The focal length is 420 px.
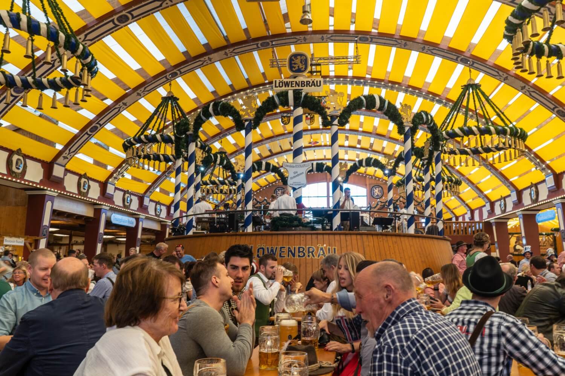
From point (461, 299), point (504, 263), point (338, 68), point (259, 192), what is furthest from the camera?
point (259, 192)

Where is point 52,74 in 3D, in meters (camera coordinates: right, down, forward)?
(-6.92, -3.41, 12.70)

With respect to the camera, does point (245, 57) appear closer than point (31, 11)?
No

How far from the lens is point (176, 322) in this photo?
4.49 feet

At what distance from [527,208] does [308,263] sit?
15.5 metres

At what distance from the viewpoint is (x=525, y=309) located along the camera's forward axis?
3.26 m

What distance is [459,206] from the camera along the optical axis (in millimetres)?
28078

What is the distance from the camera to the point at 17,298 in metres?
2.67

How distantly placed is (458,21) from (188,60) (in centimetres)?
891

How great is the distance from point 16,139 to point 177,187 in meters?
5.48

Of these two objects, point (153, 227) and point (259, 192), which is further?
point (259, 192)

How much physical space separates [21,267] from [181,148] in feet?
25.9

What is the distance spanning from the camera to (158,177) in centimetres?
2138

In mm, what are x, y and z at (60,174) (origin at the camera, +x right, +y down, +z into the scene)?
(-8071, -486, 15367)

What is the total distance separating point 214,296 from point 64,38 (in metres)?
5.19

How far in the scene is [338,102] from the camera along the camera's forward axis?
33.6 ft

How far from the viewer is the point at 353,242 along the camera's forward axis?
806 cm

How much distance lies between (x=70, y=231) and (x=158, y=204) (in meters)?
4.57

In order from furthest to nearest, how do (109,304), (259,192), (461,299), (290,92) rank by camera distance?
(259,192)
(290,92)
(461,299)
(109,304)

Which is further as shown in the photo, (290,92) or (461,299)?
(290,92)

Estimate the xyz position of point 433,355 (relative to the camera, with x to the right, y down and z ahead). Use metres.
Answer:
(0.44, 0.50, 1.25)

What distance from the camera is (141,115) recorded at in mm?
17094

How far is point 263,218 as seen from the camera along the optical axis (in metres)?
11.6
